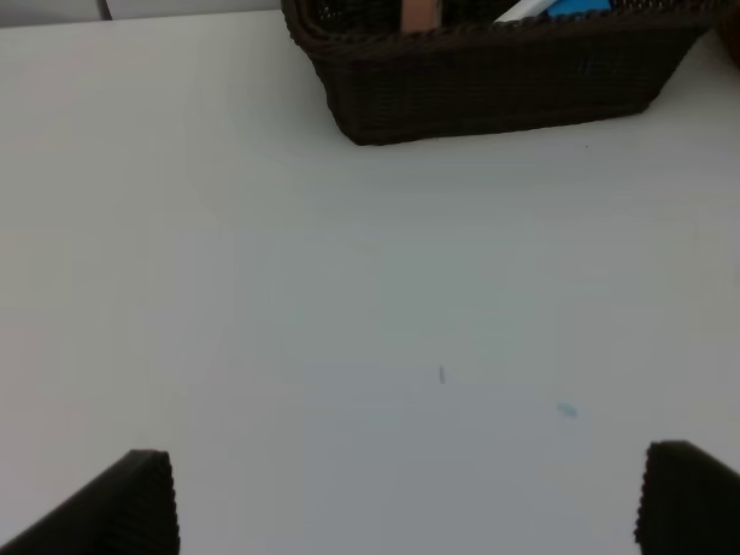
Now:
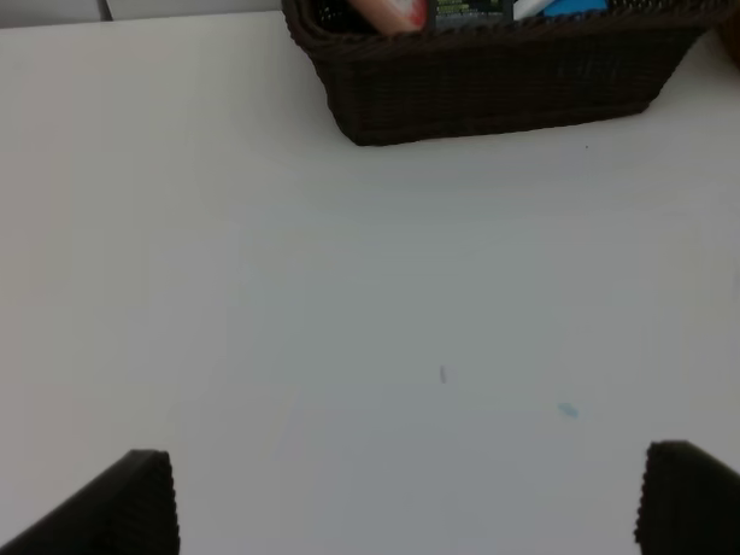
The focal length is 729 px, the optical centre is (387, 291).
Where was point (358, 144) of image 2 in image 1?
[358, 143]
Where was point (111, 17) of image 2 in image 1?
[110, 16]
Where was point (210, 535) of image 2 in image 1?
[209, 535]
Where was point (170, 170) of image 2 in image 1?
[169, 170]
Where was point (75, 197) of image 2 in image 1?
[74, 196]
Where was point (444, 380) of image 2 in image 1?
[443, 381]
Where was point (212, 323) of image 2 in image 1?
[212, 324]
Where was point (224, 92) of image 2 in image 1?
[224, 91]
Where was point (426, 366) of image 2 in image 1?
[425, 366]
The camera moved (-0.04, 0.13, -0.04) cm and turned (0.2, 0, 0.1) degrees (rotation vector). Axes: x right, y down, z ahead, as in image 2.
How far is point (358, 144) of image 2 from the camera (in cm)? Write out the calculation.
Match in image 1: (358, 143)
Lens distortion: small
With the camera's turn undone = (358, 143) rotated by (-0.2, 0, -0.1) degrees = (358, 146)
Parallax in y = 146 - 144 = 2 px, too small to triangulate
Estimated depth: about 46.8 cm
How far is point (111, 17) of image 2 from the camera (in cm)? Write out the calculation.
Match in image 1: (110, 16)
Lens distortion: small
With the camera's turn undone = (110, 16) rotated by (-0.2, 0, -0.1) degrees = (110, 19)
Parallax in y = 19 - 17 = 2 px, too small to triangulate
Estimated depth: about 55.5 cm
